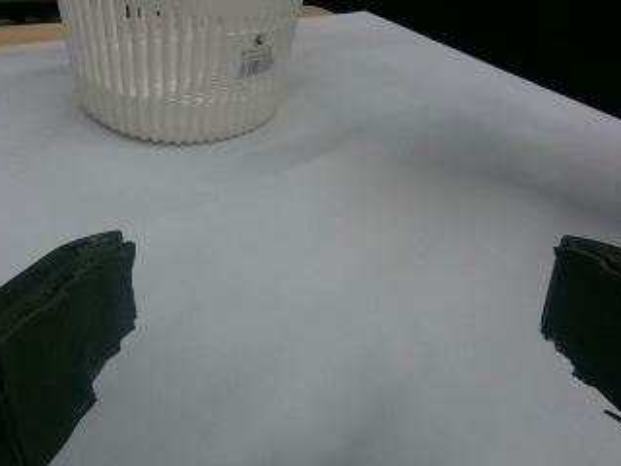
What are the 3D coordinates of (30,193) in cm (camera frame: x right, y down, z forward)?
(-14.6, -2.1, 21.4)

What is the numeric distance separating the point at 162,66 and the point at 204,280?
12.7 cm

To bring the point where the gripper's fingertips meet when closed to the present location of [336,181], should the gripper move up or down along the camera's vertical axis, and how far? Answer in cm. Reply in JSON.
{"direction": "up", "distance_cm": 4.2}

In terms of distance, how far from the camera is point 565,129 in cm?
45.1

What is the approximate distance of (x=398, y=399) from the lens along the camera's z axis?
6.84 inches

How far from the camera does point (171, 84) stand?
9.53 inches

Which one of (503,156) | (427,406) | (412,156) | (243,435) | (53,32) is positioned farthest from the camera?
(53,32)

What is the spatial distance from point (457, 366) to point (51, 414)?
0.564 feet

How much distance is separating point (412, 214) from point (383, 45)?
1.149ft

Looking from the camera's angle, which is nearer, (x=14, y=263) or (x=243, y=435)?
(x=243, y=435)

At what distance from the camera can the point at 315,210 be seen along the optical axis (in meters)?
0.255

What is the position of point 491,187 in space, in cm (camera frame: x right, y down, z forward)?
(13.8, -3.5, 32.4)

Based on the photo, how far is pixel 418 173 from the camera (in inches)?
12.40

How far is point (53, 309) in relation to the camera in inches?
2.33

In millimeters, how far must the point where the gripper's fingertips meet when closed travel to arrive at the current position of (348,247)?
124

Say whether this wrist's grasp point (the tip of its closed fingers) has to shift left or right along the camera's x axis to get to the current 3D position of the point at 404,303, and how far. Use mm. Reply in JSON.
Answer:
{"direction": "right", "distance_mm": 41}

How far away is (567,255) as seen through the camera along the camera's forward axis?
83 mm

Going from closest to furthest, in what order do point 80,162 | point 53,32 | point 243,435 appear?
point 243,435, point 80,162, point 53,32

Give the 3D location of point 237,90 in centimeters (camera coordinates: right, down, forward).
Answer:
(-4.6, -9.1, 26.6)

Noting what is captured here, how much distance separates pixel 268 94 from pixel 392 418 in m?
0.222

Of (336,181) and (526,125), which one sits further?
(526,125)

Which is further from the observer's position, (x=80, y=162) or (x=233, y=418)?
(x=80, y=162)

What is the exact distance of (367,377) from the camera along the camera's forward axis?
0.584ft

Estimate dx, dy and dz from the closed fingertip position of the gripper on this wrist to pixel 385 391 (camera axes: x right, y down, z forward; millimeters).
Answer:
(25, 58, 61)

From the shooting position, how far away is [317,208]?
0.843 feet

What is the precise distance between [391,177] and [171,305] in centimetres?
18.2

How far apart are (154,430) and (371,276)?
0.413 ft
